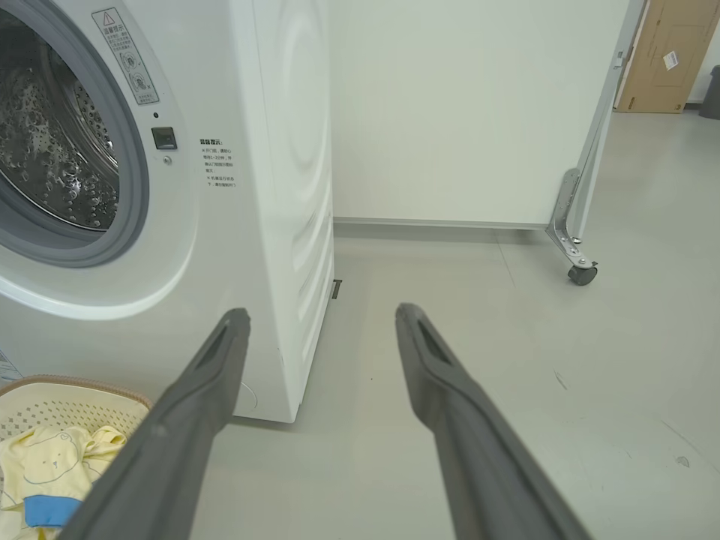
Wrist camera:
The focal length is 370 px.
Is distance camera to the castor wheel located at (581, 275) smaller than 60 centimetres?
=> No.
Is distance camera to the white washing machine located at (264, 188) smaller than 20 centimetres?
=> No.
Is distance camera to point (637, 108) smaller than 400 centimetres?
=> Yes.
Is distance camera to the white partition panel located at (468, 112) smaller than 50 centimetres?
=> No.
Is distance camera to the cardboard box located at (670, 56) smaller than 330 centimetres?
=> Yes.
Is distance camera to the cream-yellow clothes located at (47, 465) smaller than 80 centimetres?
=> Yes.
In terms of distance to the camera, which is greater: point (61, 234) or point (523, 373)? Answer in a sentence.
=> It's point (523, 373).
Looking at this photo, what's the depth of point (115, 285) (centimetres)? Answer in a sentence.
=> That's 46.8 centimetres.
